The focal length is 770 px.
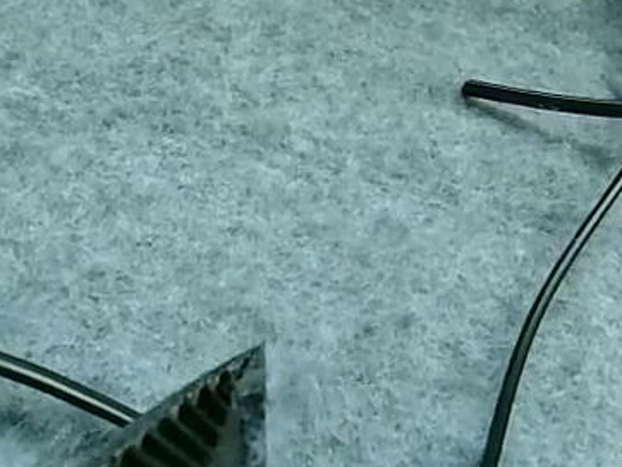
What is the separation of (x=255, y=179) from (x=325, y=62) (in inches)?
1.88

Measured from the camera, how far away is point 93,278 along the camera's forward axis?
0.624 feet

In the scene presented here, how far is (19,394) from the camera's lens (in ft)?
0.57

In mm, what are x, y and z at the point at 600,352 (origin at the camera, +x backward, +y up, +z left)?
(-199, -31, -75)

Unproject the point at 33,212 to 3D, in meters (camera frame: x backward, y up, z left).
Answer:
(-0.197, 0.005, 0.070)

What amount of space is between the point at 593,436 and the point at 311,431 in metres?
0.07

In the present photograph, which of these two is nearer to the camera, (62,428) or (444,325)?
(62,428)

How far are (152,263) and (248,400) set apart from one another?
8.0 centimetres

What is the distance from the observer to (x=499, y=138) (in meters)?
0.23

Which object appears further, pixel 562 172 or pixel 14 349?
pixel 562 172

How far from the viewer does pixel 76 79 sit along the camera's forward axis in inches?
8.60

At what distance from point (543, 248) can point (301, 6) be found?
10.5cm

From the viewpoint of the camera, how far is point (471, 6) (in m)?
0.26

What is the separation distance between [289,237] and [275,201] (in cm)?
1.1

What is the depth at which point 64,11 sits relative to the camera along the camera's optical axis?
0.754ft

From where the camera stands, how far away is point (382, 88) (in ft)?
0.76

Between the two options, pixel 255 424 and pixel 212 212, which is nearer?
pixel 255 424

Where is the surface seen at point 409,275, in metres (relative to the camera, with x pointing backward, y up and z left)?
(-0.203, -0.011, -0.026)

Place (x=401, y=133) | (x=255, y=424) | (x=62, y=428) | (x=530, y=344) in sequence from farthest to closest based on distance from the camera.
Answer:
(x=401, y=133) → (x=530, y=344) → (x=62, y=428) → (x=255, y=424)

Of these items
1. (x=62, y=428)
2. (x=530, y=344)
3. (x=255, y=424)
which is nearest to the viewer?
(x=255, y=424)

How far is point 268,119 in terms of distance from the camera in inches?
8.70

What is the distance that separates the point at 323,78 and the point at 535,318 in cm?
9.3

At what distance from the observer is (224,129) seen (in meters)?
0.22
